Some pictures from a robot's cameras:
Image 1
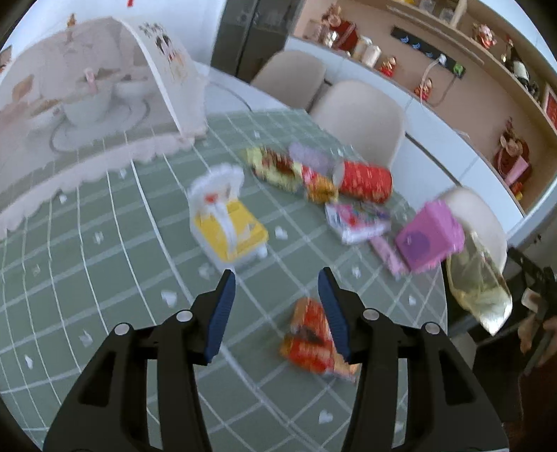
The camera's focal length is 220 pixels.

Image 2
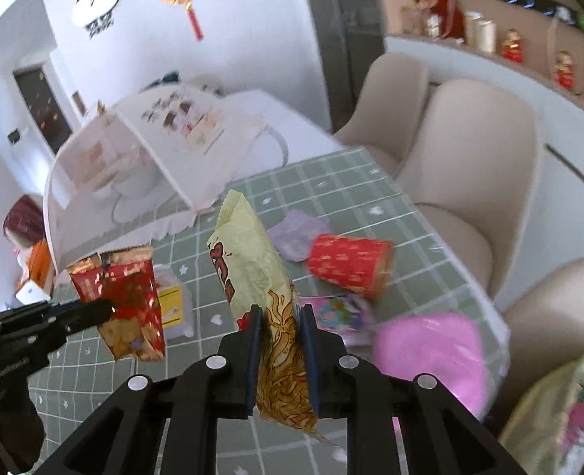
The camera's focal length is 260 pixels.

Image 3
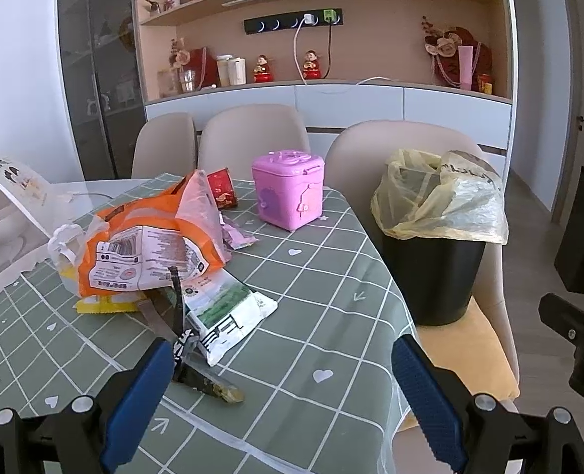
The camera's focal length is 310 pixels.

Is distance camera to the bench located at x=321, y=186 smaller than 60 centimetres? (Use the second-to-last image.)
yes
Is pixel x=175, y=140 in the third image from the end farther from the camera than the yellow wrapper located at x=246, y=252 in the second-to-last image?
yes
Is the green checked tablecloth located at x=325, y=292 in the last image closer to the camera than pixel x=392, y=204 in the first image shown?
yes
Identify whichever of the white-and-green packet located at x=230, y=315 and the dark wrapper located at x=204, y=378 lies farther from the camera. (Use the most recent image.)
white-and-green packet
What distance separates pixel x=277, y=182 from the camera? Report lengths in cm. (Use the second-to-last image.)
45.9
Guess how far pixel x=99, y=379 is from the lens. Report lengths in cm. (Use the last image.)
20.2
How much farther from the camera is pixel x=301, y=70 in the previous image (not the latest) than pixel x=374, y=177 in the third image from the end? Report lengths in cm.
140.6
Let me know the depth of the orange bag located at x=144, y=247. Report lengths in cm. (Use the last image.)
24.4
